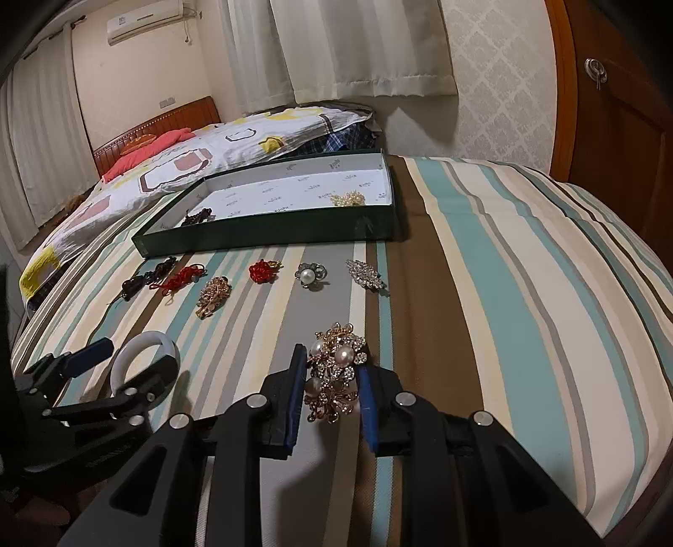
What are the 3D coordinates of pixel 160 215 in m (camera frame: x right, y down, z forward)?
(-0.257, -0.110, 0.320)

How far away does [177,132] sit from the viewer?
5.453 feet

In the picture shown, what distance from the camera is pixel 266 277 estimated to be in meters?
0.209

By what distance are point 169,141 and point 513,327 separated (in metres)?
2.445

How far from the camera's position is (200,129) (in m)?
1.992

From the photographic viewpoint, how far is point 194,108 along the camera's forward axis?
1934 millimetres

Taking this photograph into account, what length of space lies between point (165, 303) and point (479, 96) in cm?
92.9

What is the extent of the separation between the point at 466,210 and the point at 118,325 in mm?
395

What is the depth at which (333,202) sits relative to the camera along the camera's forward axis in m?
0.288

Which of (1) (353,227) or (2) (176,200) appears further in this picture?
(2) (176,200)

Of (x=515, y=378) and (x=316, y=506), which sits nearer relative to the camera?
(x=316, y=506)

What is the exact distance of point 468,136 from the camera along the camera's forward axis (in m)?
0.653

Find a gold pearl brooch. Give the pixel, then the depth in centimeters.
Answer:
[336,370], 11.1 centimeters

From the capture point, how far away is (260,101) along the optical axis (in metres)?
1.194

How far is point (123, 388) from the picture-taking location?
96mm

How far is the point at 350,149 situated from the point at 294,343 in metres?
0.914

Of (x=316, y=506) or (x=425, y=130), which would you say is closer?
(x=316, y=506)

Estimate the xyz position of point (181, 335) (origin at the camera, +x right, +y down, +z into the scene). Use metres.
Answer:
(-0.118, 0.038, 0.179)

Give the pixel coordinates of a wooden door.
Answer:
(609, 105)
